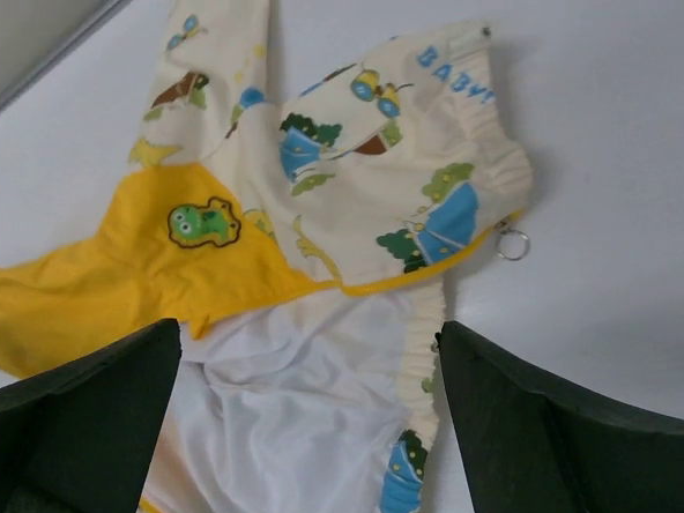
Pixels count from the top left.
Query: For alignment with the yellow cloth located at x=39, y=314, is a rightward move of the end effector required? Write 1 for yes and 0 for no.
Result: 0
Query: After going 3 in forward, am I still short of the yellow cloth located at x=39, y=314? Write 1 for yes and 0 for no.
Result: 1
